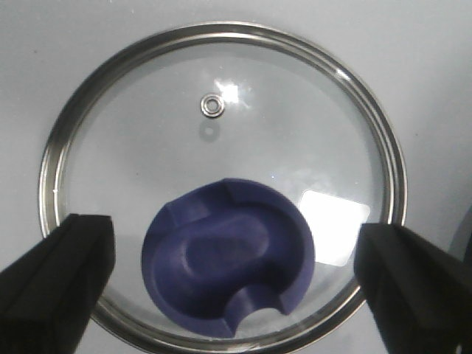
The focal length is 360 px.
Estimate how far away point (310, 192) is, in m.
0.184
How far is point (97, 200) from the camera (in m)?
0.179
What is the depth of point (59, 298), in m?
0.070
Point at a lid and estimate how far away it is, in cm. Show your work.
Pixel: (203, 103)
Opposite edges: (40, 187), (405, 187)
Span in the image = 405 - 40 = 365 px
Actual span ≈ 17.7 cm
Depth = focal length * actual span / span in the image = 360 * 17.7 / 365 = 17.5 cm
